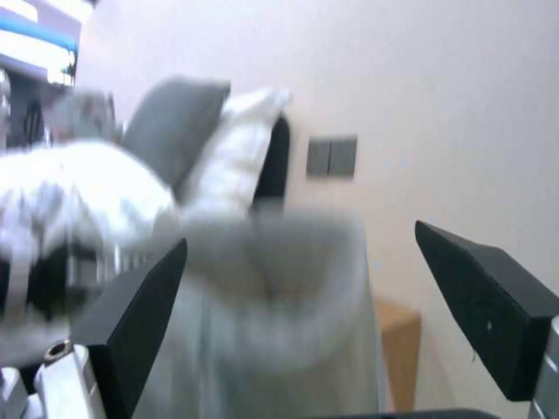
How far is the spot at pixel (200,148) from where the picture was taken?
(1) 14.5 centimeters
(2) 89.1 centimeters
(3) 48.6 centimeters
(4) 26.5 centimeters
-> 2
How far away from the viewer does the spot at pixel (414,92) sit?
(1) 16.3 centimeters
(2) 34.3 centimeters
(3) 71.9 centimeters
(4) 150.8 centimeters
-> 3
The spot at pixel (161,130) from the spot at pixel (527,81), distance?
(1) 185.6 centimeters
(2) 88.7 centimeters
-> 2
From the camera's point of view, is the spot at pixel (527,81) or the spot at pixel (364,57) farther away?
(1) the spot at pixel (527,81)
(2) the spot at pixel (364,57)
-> 2
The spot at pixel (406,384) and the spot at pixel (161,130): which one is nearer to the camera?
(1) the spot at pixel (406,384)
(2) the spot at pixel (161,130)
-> 1
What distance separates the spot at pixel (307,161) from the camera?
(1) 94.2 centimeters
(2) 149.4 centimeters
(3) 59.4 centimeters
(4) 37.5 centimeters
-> 1
